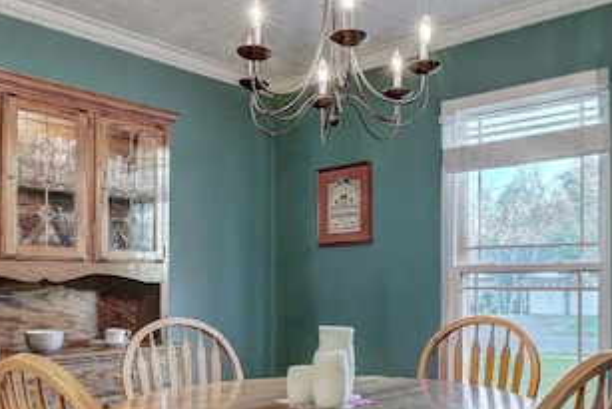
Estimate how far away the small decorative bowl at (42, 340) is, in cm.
278.7
